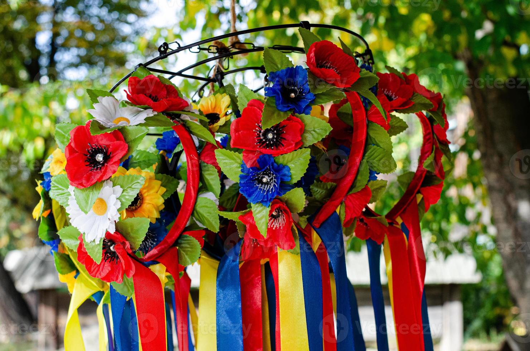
Q1. I'd like the distance from the camera to the red poppy flower at pixel (266, 136).
A1. 64.6 cm.

Q2. Along the viewing direction, how far away is the white daisy flower at pixel (117, 113)?
A2. 68.4 cm.

Q3. the depth at the yellow sunflower at pixel (145, 195)?
A3. 71.3 cm.

